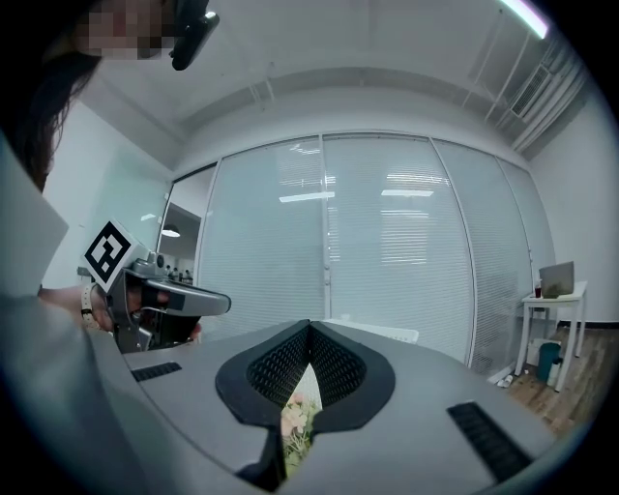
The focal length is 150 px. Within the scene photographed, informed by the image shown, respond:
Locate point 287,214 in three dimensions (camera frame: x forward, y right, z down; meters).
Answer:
(1.048, -0.164, -0.233)

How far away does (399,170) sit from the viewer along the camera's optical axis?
3.309 feet

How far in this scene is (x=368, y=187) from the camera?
1.013 metres

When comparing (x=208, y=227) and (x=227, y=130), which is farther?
(x=227, y=130)

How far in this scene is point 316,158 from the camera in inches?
44.42

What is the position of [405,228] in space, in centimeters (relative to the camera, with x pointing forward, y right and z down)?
(90.7, 66.3, -12.0)

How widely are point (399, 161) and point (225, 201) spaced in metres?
1.553

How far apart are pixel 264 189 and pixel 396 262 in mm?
1123

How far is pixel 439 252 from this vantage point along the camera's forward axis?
830 mm

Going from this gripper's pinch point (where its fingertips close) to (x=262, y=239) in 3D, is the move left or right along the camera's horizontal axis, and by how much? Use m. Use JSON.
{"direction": "left", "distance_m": 0.339}

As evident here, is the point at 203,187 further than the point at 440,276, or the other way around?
the point at 203,187

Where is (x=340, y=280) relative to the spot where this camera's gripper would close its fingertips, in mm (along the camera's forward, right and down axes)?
(792, 201, 168)

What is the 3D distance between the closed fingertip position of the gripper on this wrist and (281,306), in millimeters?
893

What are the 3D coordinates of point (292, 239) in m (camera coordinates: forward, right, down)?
(1.000, -0.121, -0.046)

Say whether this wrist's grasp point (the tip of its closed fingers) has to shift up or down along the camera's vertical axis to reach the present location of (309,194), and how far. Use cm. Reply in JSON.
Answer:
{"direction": "up", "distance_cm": 43.6}

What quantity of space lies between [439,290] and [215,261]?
5.492 feet

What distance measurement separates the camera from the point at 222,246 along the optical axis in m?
1.074

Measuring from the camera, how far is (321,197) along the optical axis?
103.8cm

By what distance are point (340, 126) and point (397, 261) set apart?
1.342m

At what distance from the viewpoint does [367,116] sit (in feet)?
3.868

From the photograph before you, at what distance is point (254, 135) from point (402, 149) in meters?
1.503

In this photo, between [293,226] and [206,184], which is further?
[206,184]

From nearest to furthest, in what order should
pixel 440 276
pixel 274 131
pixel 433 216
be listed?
pixel 440 276
pixel 433 216
pixel 274 131

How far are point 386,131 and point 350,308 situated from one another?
1.589m

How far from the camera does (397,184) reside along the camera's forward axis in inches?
38.78

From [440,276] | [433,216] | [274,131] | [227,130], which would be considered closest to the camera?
[440,276]

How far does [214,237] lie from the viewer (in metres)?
1.106
